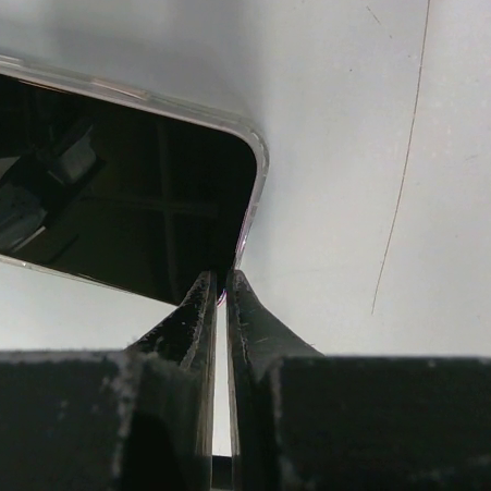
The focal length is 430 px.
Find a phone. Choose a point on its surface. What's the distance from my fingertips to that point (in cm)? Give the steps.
Where the fingertips would meet: pixel (216, 272), depth: about 14.9 cm
Phone: pixel (31, 164), depth: about 15.2 cm
Forward = object depth - fingertip depth = 15.2 - 14.9 = 0.3 cm
Right of the fingertips: about -6.5 cm
Down from the fingertips: about -3.7 cm
Straight-line distance = sqrt(forward^2 + right^2 + down^2) = sqrt(0.3^2 + (-6.5)^2 + (-3.7)^2) = 7.5 cm
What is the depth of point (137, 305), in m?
0.187
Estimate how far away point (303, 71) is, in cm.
14.0
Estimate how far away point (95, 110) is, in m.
0.140
